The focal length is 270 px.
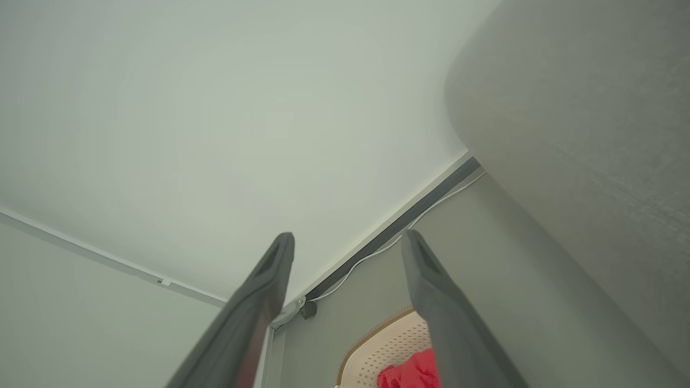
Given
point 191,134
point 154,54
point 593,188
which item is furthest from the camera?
point 191,134

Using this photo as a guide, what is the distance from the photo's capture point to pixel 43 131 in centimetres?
59.5

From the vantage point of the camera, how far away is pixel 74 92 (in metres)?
0.553

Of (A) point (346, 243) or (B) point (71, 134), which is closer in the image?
(B) point (71, 134)

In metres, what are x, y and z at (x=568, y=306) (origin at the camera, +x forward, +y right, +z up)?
(0.430, 0.375, -0.153)

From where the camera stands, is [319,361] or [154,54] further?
[319,361]

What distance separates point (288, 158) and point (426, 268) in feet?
2.134

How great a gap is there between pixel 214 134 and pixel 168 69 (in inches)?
6.10

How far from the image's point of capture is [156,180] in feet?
2.283

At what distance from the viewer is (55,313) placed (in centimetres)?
64.4

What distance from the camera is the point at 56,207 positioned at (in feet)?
2.351

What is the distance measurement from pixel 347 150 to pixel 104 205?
689mm

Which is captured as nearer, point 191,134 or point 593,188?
point 593,188

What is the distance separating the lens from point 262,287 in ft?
0.267

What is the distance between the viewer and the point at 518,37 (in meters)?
0.307

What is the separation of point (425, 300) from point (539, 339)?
503mm

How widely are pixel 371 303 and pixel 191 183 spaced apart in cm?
61.0

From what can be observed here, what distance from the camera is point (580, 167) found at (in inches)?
8.08

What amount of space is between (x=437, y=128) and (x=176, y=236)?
81.7cm

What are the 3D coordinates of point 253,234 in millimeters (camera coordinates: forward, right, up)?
(839, -285, -63)

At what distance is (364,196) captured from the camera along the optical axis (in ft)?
2.595

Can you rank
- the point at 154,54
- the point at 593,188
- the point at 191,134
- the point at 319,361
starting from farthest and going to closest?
the point at 319,361, the point at 191,134, the point at 154,54, the point at 593,188

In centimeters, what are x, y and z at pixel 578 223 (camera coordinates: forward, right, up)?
(22.7, 20.6, -0.8)
